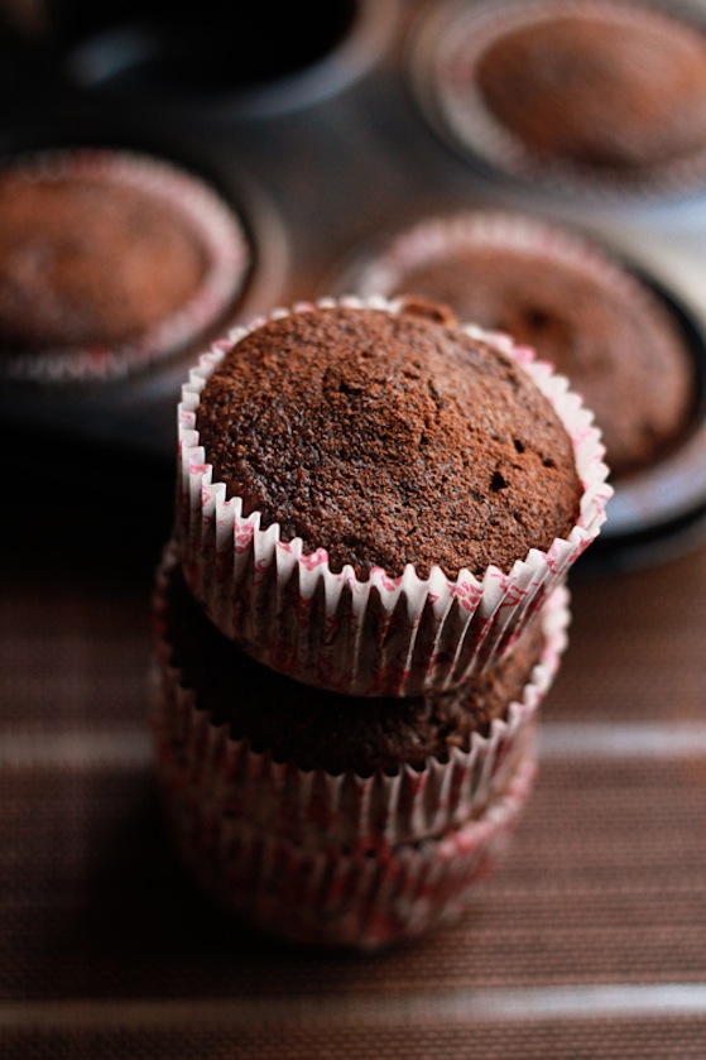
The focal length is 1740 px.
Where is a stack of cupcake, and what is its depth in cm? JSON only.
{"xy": [365, 610], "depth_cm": 27.5}
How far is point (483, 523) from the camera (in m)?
0.281
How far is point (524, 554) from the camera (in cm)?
28.2
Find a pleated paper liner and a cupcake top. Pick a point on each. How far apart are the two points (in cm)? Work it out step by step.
Pleated paper liner: pixel (378, 605), depth ≈ 27.4 cm
Cupcake top: pixel (388, 441), depth ≈ 28.3 cm
Gap in the image plane ≈ 2.6 cm
Depth gap = 28.3 - 27.4 = 0.9 cm
Distance = √(gap in the image plane² + depth gap²) = √(2.6² + 0.9²) = 2.8 cm
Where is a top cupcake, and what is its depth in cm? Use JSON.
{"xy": [380, 494], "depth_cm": 28.1}
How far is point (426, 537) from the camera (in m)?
0.279
